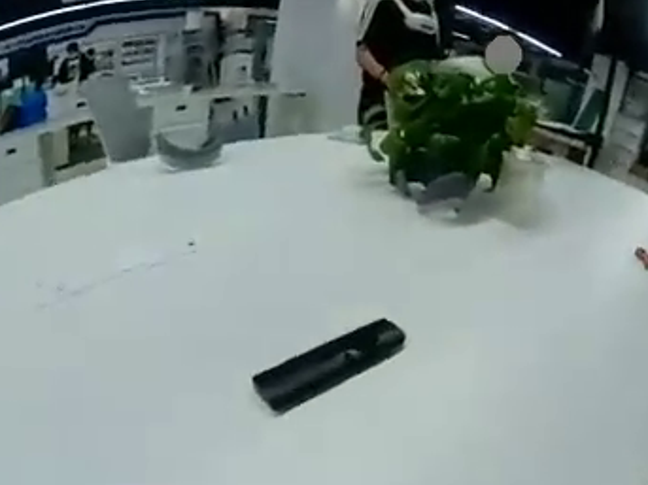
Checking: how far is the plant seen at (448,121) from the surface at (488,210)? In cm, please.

roughly 19.0 centimeters

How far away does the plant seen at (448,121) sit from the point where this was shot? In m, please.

About 0.692 meters from the camera.

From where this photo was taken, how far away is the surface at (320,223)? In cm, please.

Approximately 62.4 centimeters.

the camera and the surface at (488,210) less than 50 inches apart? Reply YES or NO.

YES

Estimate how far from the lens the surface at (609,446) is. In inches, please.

The surface at (609,446) sits about 9.6 inches away.

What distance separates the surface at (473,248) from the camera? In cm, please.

I'd estimate 57.0 centimeters.

